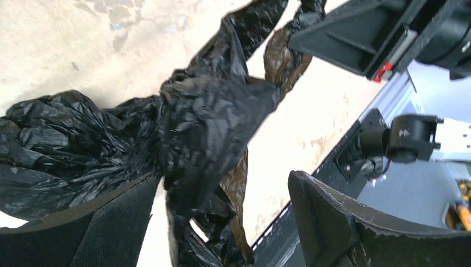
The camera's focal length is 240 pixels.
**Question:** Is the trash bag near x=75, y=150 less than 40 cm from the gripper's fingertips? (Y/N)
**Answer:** Y

